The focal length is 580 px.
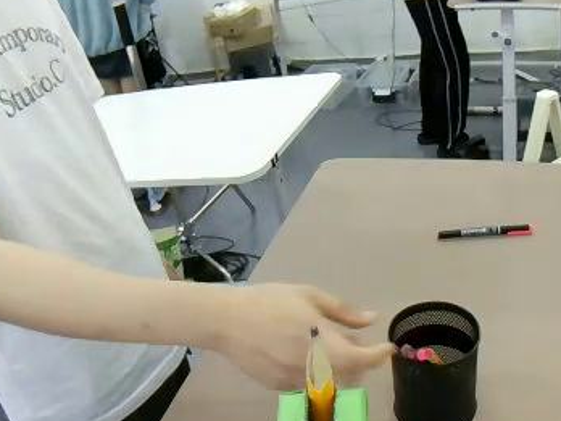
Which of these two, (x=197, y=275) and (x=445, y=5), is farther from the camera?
(x=445, y=5)

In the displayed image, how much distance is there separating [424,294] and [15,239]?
47.3 cm

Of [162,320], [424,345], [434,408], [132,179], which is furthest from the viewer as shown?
[132,179]

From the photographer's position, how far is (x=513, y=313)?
2.070ft

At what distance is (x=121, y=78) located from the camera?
296.6cm

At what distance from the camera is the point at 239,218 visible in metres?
2.766

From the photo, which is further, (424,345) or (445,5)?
(445,5)

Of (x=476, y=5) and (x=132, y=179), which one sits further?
(x=476, y=5)

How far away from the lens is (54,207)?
23.44 inches

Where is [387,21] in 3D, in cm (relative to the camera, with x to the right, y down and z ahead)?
(73.9, -135.3, 397.6)

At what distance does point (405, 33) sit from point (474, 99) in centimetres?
75.3

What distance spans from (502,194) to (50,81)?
0.652 m

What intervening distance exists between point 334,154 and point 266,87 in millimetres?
1786

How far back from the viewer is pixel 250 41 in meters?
3.863

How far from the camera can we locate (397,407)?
526 millimetres

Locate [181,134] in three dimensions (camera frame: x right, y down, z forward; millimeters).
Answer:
(-226, -175, 1319)

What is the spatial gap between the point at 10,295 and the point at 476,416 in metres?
0.440

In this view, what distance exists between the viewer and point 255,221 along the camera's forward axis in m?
2.698

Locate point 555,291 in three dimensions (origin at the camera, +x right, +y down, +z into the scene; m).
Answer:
(0.331, 0.092, 0.647)

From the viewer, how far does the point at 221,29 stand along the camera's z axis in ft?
12.679

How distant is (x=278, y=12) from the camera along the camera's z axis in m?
3.961

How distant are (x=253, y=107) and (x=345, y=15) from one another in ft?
9.727

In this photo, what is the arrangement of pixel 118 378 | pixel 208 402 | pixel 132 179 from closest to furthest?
pixel 208 402 < pixel 118 378 < pixel 132 179
